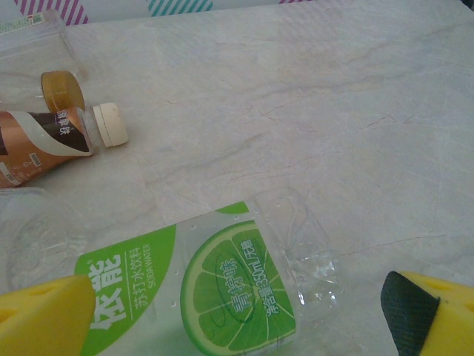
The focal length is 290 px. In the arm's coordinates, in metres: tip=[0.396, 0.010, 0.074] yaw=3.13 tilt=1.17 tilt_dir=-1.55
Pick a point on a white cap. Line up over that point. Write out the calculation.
White cap: pixel (111, 124)
Spot straight below the gripper: (239, 295)
Error right in the image ~ -0.094 m
Error up in the image ~ 0.133 m
Image right, in the arm's axes = (cos(yaw), sin(yaw)) = (cos(3.13), sin(3.13)) = (-1.000, 0.012)
Image up, in the arm's axes = (-sin(yaw), cos(yaw)) = (-0.012, -1.000)
Move = error right * image right + error up * image up = -0.094 * (-1.000, 0.012) + 0.133 * (-0.012, -1.000) = (0.092, -0.134) m
Goal = tip + move = (0.396, 0.010) + (0.092, -0.134) = (0.488, -0.124) m
Distance to move = sqrt(0.092**2 + (-0.134)**2) = 0.163 m
Lined up to begin with (within 0.02 m)? 0.163 >= 0.02, so no
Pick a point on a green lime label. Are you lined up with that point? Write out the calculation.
Green lime label: pixel (222, 289)
Spot straight below the gripper: (239, 295)
Error right in the image ~ -0.006 m
Error up in the image ~ 0.002 m
Image right, in the arm's axes = (cos(yaw), sin(yaw)) = (cos(3.13), sin(3.13)) = (-1.000, 0.012)
Image up, in the arm's axes = (-sin(yaw), cos(yaw)) = (-0.012, -1.000)
Move = error right * image right + error up * image up = -0.006 * (-1.000, 0.012) + 0.002 * (-0.012, -1.000) = (0.006, -0.002) m
Goal = tip + move = (0.396, 0.010) + (0.006, -0.002) = (0.402, 0.008) m
Distance to move = sqrt(0.006**2 + (-0.002)**2) = 0.006 m
Lined up (within 0.02 m)? 0.006 < 0.02, so yes
